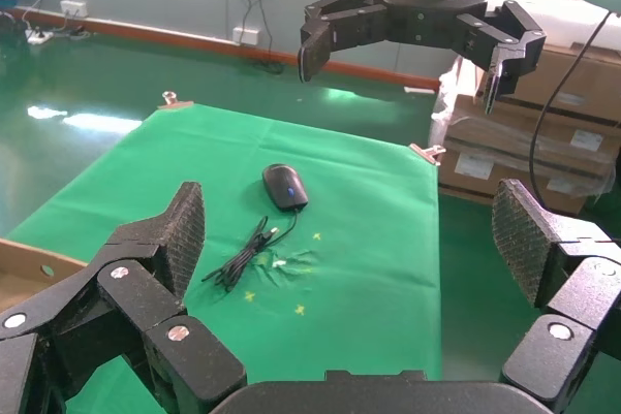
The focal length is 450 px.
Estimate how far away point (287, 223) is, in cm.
66.5
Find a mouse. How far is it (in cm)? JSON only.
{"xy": [284, 186], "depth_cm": 69.5}
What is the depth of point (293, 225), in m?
0.660
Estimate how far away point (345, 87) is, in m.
2.781
